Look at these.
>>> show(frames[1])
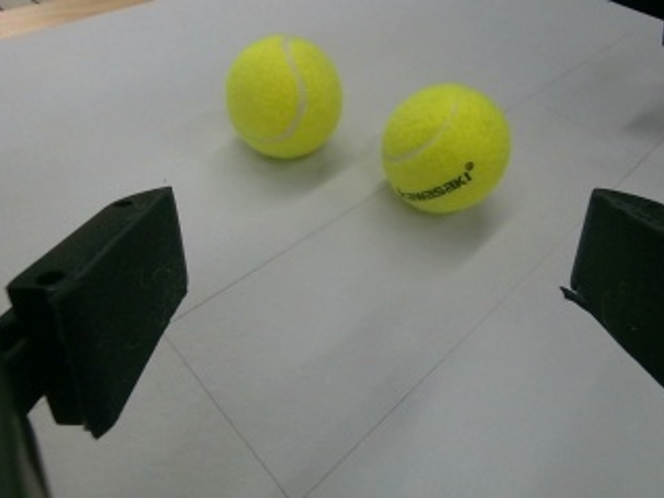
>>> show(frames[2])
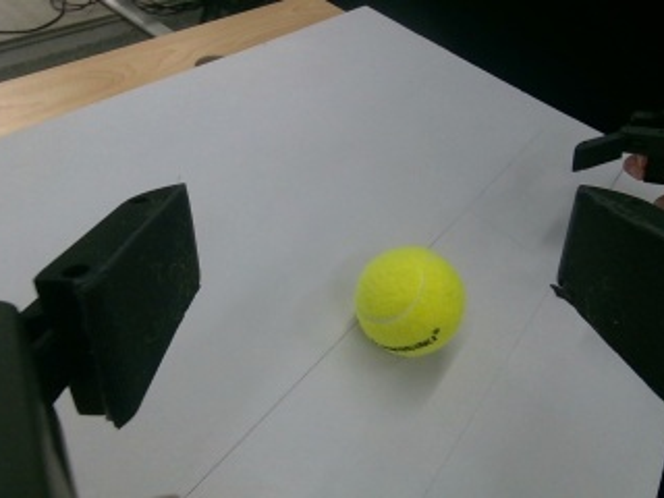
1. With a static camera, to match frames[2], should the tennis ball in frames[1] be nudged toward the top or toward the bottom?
Toward the bottom.
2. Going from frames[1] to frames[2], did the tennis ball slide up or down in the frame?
Down.
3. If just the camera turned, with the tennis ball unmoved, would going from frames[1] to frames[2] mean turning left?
Yes.
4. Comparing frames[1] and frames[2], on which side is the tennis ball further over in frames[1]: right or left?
Left.
